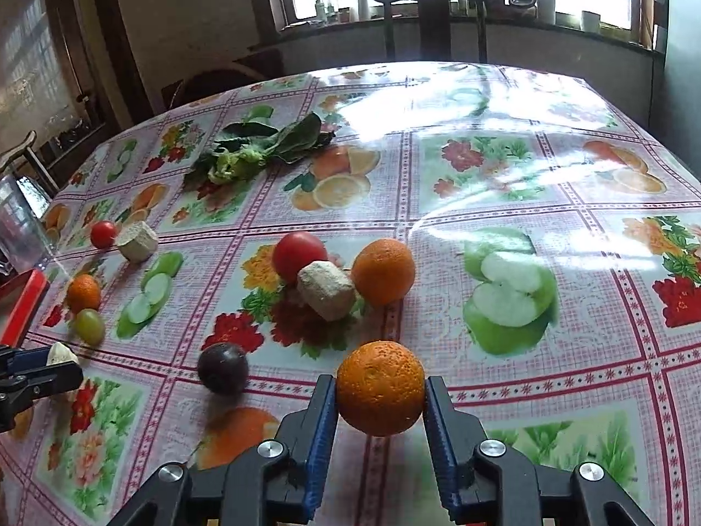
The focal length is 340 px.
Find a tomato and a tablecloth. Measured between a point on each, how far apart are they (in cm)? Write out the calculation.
Tomato: at (299, 253), depth ≈ 18.6 cm
Tablecloth: at (562, 178), depth ≈ 22.4 cm
Difference across the image ≈ 19.9 cm
Depth difference = 22.4 − 18.6 = 3.8 cm
Distance = √(difference across the image² + depth difference²) = √(19.9² + 3.8²) = 20.3 cm
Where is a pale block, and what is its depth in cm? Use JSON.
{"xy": [326, 289], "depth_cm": 16.8}
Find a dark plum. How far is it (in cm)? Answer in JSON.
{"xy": [222, 367], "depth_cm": 14.5}
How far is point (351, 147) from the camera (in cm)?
29.4
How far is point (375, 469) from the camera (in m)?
0.127
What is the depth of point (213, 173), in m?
0.297
